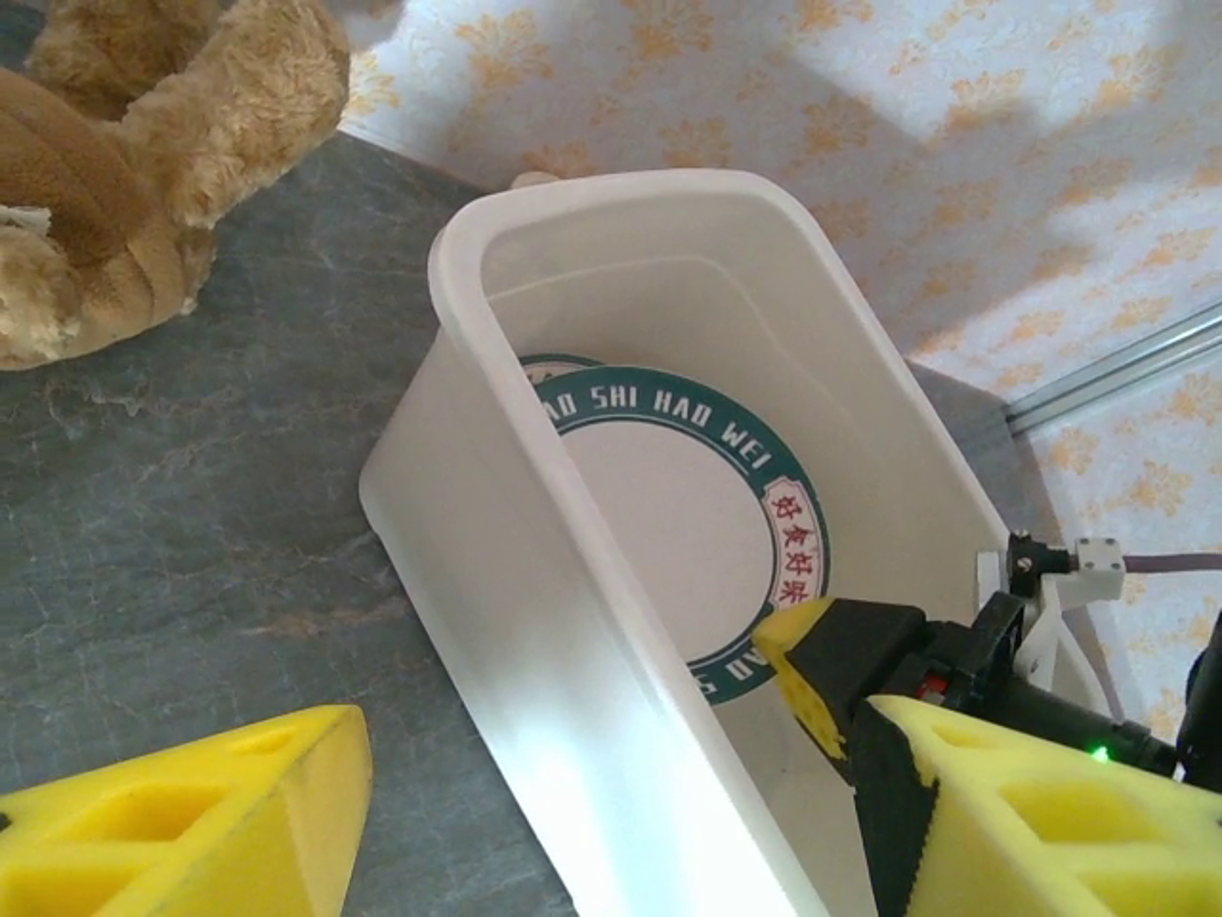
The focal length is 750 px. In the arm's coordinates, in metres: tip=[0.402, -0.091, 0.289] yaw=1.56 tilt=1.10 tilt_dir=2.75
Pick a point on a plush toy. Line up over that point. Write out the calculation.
Plush toy: at (155, 113)
Going straight down, the gripper lands at: (211, 840)
Gap right in the image ~ -0.098 m
Gap up in the image ~ 0.246 m
Image right, in the arm's axes = (cos(yaw), sin(yaw)) = (cos(1.56), sin(1.56)) = (0.011, 1.000)
Image up, in the arm's axes = (-sin(yaw), cos(yaw)) = (-1.000, 0.011)
Move = gap right * image right + gap up * image up = -0.098 * (0.011, 1.000) + 0.246 * (-1.000, 0.011) = (-0.247, -0.095) m
New position = tip + move = (0.402, -0.091) + (-0.247, -0.095) = (0.155, -0.186) m
Distance to move = sqrt((-0.247)**2 + (-0.095)**2) = 0.265 m
Lined up before moving (within 0.02 m)? 0.265 >= 0.02, so no
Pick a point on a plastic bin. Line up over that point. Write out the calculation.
Plastic bin: at (669, 803)
Going straight down, the gripper lands at: (211, 840)
Gap right in the image ~ 0.117 m
Gap up in the image ~ 0.008 m
Image right, in the arm's axes = (cos(yaw), sin(yaw)) = (cos(1.56), sin(1.56)) = (0.011, 1.000)
Image up, in the arm's axes = (-sin(yaw), cos(yaw)) = (-1.000, 0.011)
Move = gap right * image right + gap up * image up = 0.117 * (0.011, 1.000) + 0.008 * (-1.000, 0.011) = (-0.007, 0.117) m
New position = tip + move = (0.402, -0.091) + (-0.007, 0.117) = (0.395, 0.026) m
Distance to move = sqrt((-0.007)**2 + 0.117**2) = 0.117 m
Lined up before moving (within 0.02 m)? 0.117 >= 0.02, so no
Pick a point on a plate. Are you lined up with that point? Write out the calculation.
Plate: at (707, 501)
Going straight down, the gripper lands at: (211, 840)
Gap right in the image ~ 0.179 m
Gap up in the image ~ 0.156 m
Image right, in the arm's axes = (cos(yaw), sin(yaw)) = (cos(1.56), sin(1.56)) = (0.011, 1.000)
Image up, in the arm's axes = (-sin(yaw), cos(yaw)) = (-1.000, 0.011)
Move = gap right * image right + gap up * image up = 0.179 * (0.011, 1.000) + 0.156 * (-1.000, 0.011) = (-0.154, 0.181) m
New position = tip + move = (0.402, -0.091) + (-0.154, 0.181) = (0.248, 0.090) m
Distance to move = sqrt((-0.154)**2 + 0.181**2) = 0.238 m
Lined up (within 0.02 m)? 0.238 >= 0.02, so no
